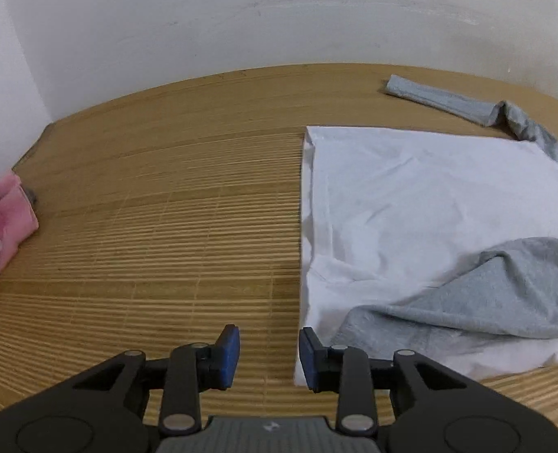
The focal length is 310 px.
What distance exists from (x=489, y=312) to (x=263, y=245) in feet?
0.674

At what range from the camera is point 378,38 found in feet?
1.896

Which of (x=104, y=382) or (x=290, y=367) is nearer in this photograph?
(x=104, y=382)

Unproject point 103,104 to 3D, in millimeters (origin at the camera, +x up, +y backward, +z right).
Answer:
(330, -663, -452)

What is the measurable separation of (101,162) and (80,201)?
98mm

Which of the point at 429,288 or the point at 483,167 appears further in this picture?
the point at 483,167

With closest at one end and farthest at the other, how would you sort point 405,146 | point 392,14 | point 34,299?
point 34,299 < point 405,146 < point 392,14

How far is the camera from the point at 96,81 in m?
0.633

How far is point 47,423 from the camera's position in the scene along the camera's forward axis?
4.3 centimetres

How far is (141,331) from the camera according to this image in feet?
0.748

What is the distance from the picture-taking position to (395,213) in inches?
11.08

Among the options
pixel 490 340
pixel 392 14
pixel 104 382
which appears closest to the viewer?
pixel 104 382

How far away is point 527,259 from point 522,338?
86 mm

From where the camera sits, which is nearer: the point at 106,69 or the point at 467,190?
the point at 467,190

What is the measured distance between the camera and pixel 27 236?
33.4 cm

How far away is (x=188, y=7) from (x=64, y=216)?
0.516 metres

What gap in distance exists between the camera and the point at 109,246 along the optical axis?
0.302m

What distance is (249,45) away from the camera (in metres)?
0.608

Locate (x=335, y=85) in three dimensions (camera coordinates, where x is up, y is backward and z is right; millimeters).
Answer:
(264, -524, 105)

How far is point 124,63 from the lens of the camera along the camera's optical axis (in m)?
0.612

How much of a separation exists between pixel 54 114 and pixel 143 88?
31.0 cm

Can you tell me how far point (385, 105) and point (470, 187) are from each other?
8.64 inches

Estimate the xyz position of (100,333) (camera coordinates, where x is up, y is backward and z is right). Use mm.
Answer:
(-93, -229, -160)
